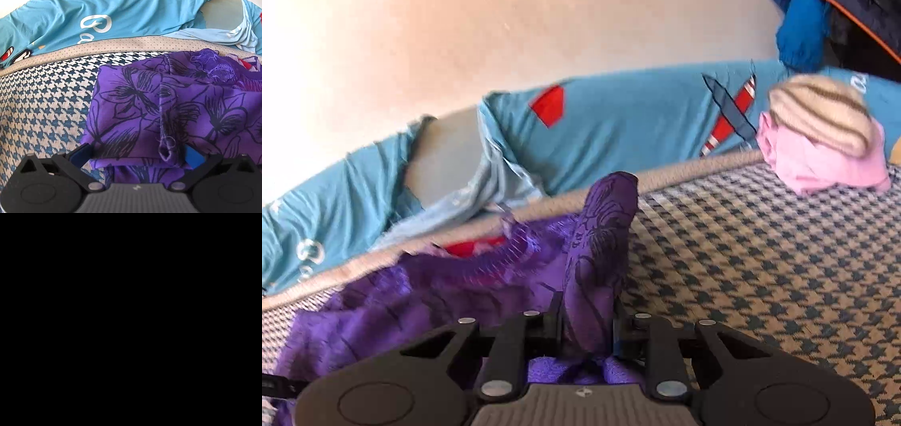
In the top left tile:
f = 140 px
Q1. Give me the depth of the purple floral garment seen at (171, 104). [cm]
A1. 14.2 centimetres.

Q2. Find the depth of the spot at (112, 34). [cm]
A2. 27.9 centimetres.

Q3. What's the camera depth reading for the spot at (154, 156) (cm)?
A3. 12.7 centimetres.

Q4. Depth ordering question: the spot at (226, 207) in front of the spot at (103, 82) relative to the camera? Answer yes or no.
A4. Yes.

Q5. How far is the spot at (69, 91) from where the picture was taken (cm)?
A5. 22.3 centimetres.

Q6. Distance between the spot at (112, 34) and the purple floral garment seen at (171, 104) please
[cm]
A6. 22.4 centimetres.

Q7. I'm checking: the spot at (138, 15) further than 15 centimetres from the camera? Answer yes or no.
A7. Yes.

